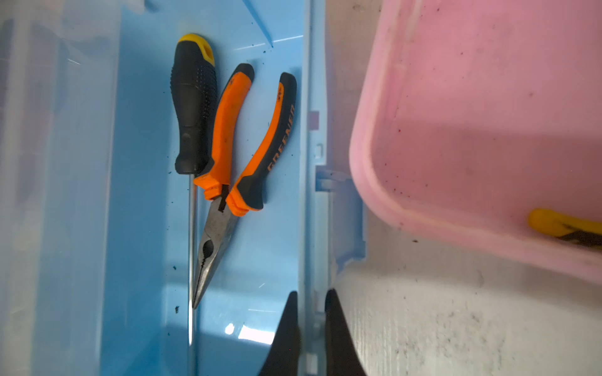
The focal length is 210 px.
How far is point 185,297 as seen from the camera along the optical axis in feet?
0.545

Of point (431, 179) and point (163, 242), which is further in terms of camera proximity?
point (163, 242)

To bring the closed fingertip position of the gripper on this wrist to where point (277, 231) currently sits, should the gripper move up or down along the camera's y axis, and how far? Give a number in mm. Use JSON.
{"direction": "up", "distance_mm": 21}

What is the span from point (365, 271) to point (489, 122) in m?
0.111

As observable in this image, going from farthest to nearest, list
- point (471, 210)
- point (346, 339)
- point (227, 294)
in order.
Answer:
point (227, 294) → point (471, 210) → point (346, 339)

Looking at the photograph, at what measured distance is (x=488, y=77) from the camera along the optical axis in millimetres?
124

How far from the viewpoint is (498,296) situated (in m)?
0.119

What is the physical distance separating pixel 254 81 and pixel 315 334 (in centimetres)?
15.6

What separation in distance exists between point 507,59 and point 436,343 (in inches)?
6.33

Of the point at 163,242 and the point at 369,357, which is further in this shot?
the point at 163,242

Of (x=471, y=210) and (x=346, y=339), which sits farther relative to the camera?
(x=471, y=210)

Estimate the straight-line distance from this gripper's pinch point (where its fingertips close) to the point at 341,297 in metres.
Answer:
0.054

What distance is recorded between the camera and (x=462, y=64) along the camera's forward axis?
0.418 feet

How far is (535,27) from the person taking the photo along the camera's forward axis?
0.118 meters

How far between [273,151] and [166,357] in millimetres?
177

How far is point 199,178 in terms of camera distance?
0.149m

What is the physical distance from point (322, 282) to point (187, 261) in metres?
0.137

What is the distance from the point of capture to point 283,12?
0.139 metres

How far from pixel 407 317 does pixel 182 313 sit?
16.4 centimetres

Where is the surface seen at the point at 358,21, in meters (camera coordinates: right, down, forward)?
(0.039, -0.106, 0.145)

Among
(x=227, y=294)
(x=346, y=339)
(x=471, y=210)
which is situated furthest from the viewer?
(x=227, y=294)

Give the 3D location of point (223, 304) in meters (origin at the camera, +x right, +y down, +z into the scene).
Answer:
(-0.059, 0.082, 0.157)

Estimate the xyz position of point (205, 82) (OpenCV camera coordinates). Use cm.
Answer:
(-7.1, -7.1, 15.4)

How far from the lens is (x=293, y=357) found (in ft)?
0.205

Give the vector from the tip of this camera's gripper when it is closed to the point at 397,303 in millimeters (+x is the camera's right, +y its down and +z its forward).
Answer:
(59, 18, 36)

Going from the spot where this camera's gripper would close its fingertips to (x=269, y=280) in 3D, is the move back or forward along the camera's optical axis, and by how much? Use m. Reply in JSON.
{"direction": "forward", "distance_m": 0.053}

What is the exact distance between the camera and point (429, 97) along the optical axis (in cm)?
13.1
